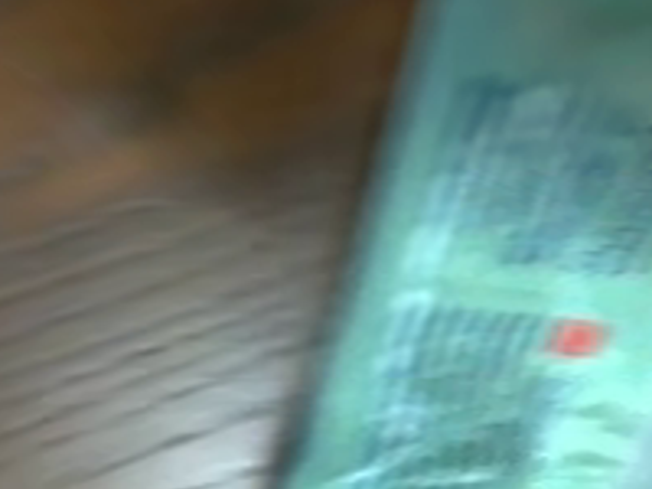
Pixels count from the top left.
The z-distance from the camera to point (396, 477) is 14 cm.
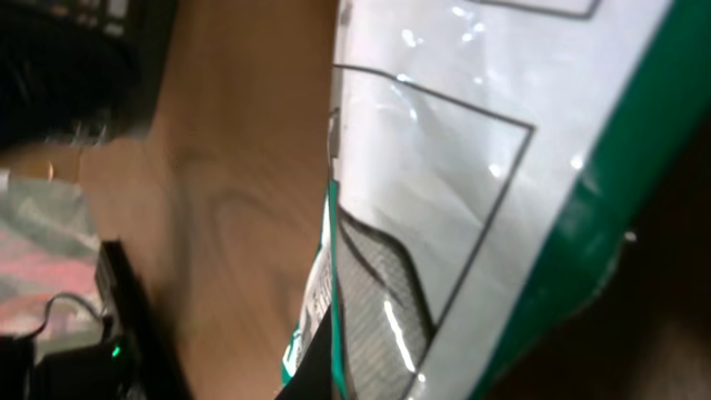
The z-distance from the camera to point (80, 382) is 31 cm.
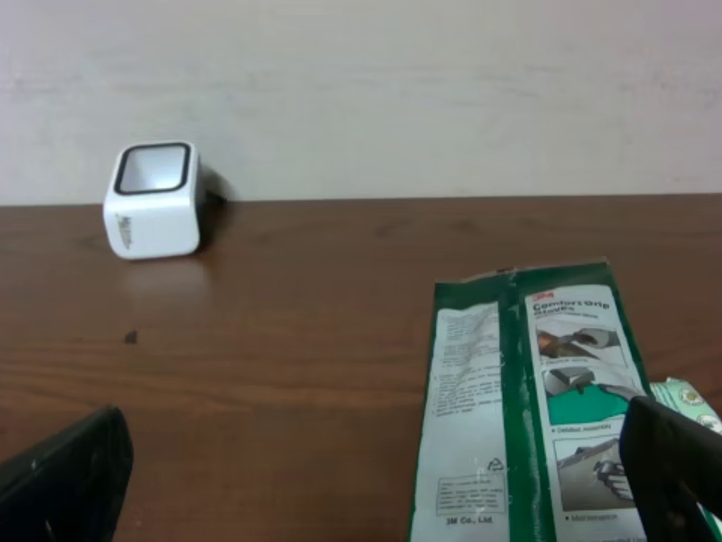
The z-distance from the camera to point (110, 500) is 9 cm.
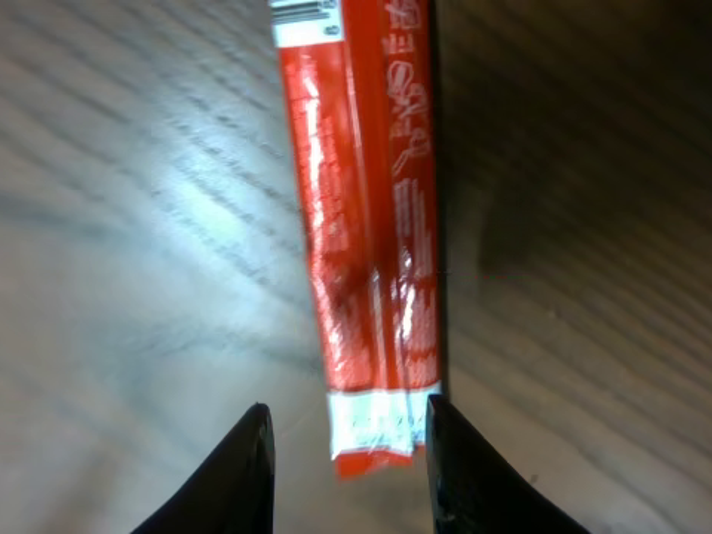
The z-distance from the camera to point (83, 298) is 13 cm.
